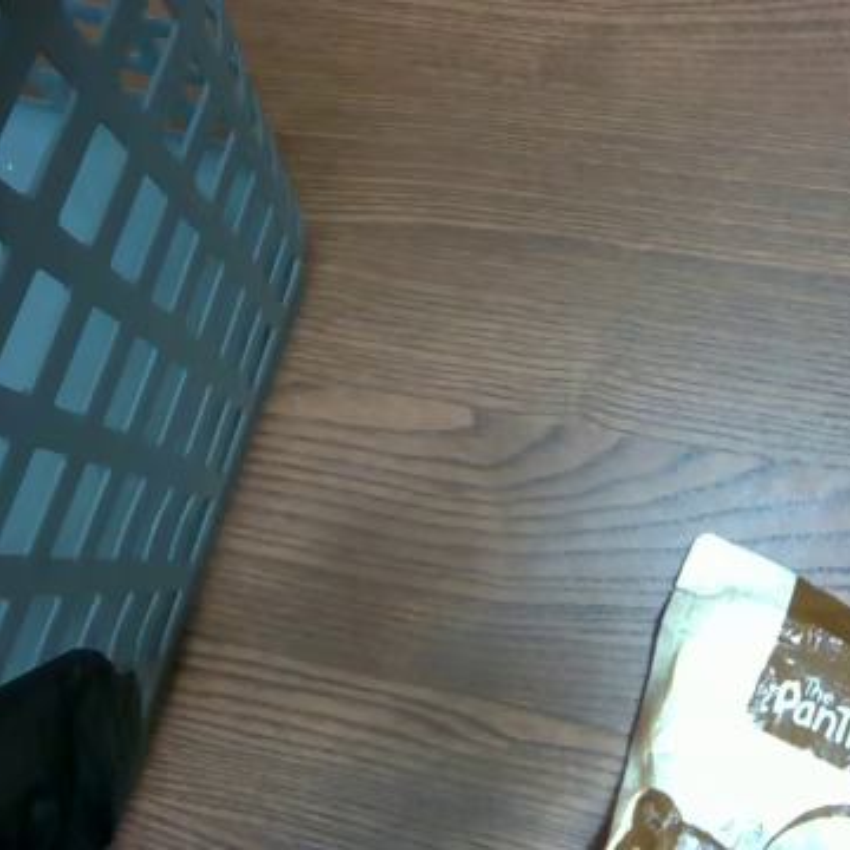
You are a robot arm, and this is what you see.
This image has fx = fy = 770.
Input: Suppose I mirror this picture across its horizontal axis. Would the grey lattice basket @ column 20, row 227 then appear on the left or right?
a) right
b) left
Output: b
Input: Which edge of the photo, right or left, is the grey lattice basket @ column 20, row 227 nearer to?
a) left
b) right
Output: a
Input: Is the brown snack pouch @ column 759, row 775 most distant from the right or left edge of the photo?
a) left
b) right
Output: a
